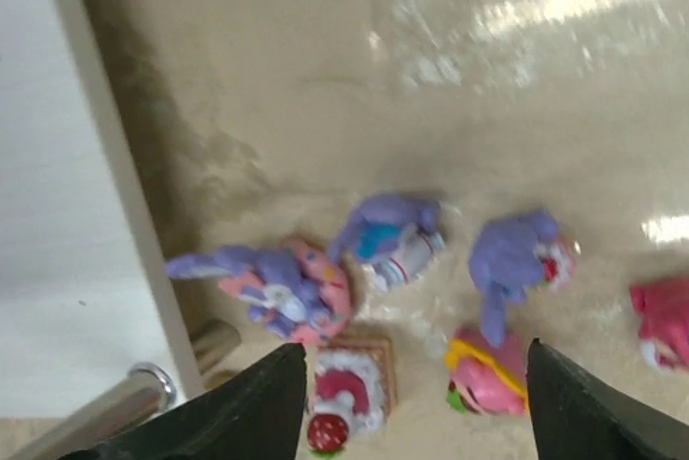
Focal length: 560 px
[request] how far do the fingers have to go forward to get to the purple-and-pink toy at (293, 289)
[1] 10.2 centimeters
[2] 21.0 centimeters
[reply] 1
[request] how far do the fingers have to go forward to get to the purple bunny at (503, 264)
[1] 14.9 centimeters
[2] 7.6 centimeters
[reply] 2
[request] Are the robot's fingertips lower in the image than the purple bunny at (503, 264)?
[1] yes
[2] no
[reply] 1
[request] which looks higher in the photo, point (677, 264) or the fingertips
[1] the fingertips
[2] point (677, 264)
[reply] 2
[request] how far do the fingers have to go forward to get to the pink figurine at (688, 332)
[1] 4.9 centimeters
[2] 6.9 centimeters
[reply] 1
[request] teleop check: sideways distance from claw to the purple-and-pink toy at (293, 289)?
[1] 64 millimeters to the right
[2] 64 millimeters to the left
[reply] 2
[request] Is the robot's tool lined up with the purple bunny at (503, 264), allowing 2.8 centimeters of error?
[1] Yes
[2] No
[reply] 2
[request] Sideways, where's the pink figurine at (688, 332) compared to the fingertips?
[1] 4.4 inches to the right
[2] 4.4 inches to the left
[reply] 1
